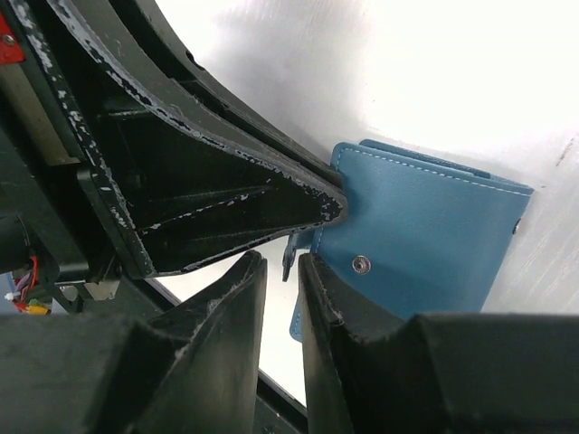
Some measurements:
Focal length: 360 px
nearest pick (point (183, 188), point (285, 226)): Point (183, 188)
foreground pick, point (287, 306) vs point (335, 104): Point (335, 104)
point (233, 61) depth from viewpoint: 0.189 m
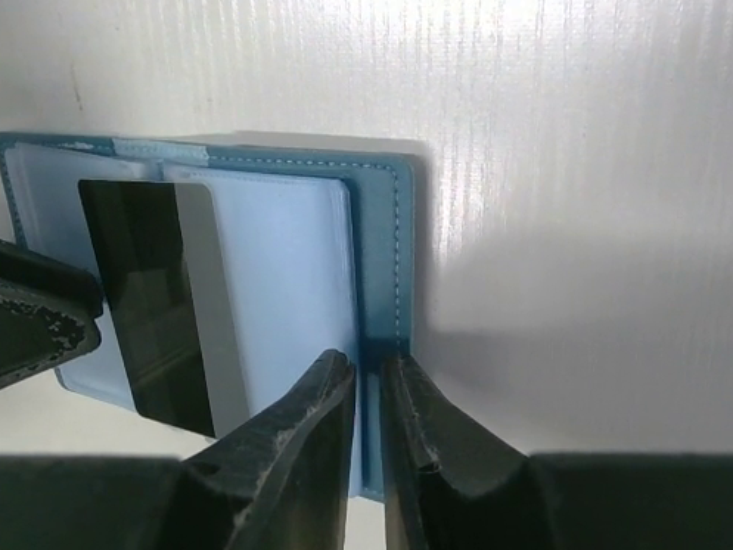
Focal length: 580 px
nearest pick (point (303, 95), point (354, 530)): Point (303, 95)
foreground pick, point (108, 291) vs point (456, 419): Point (456, 419)
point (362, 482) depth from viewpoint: 0.179 m
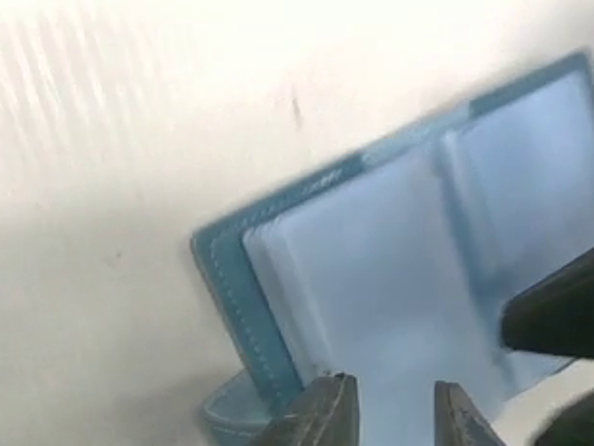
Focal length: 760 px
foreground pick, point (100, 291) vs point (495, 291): Point (100, 291)
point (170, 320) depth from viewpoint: 0.201 m
